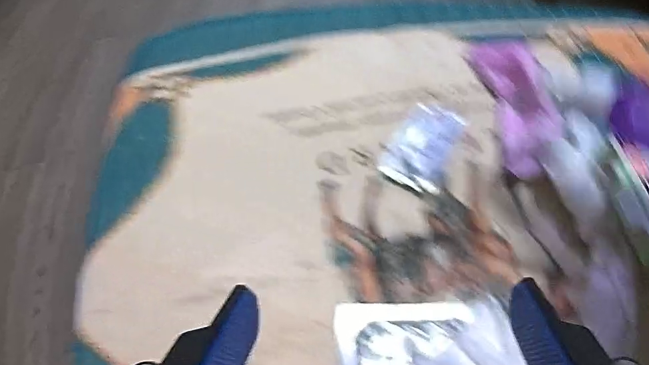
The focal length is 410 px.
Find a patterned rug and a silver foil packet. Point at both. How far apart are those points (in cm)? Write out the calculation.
Patterned rug: at (234, 124), depth ≈ 24.3 cm
Silver foil packet: at (416, 156), depth ≈ 23.1 cm
Offset across the image ≈ 11.4 cm
Depth offset = 24.3 − 23.1 = 1.2 cm
Straight-line distance = √(offset across the image² + depth offset²) = √(11.4² + 1.2²) = 11.5 cm
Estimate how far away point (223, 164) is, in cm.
22.7
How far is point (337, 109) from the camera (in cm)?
25.3
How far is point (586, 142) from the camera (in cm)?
21.6
